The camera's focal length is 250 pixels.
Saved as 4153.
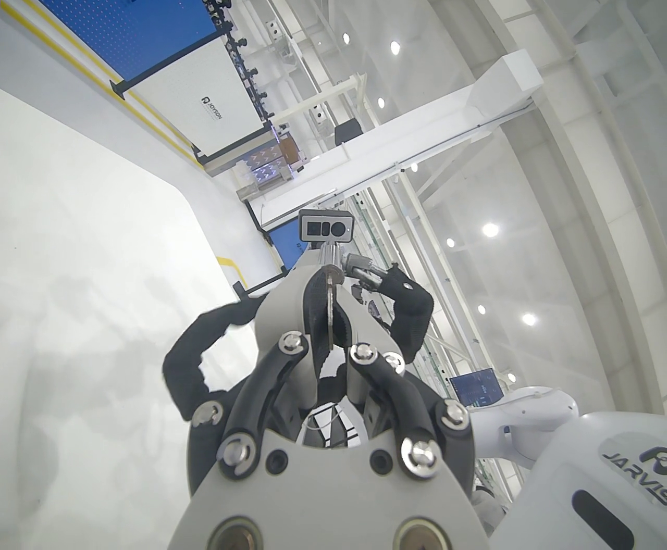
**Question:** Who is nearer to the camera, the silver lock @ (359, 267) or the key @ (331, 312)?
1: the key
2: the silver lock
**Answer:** 1

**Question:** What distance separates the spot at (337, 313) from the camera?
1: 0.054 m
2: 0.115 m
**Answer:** 2

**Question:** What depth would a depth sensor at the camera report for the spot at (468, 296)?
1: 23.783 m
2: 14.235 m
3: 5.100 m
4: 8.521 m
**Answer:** 3

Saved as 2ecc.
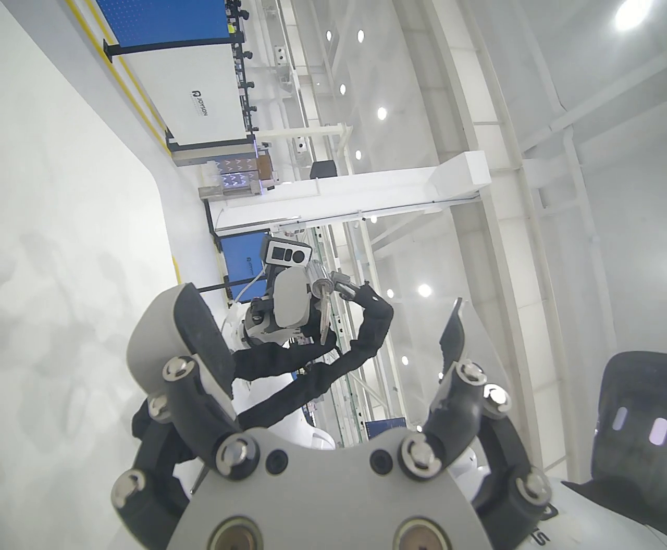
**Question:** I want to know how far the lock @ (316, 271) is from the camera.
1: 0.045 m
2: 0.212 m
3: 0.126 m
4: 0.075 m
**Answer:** 2

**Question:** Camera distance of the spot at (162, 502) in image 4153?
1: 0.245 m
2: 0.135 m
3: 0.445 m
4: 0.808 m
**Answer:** 1

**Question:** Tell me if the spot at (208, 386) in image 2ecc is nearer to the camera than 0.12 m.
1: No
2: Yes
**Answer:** 2

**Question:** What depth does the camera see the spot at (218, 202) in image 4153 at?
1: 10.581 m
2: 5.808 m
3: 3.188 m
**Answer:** 3

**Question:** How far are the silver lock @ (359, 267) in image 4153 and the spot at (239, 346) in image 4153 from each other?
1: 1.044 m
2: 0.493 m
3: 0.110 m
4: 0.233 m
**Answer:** 2

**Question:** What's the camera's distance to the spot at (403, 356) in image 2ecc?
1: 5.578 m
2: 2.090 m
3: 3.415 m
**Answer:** 1

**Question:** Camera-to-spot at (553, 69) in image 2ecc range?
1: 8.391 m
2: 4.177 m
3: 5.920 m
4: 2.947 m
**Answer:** 4

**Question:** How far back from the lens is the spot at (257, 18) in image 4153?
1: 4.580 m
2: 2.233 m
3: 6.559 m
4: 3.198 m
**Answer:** 1

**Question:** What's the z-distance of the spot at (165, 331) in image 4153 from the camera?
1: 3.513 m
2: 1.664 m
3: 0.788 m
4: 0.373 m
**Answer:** 4

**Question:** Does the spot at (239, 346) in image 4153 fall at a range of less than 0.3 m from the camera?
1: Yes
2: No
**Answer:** 2

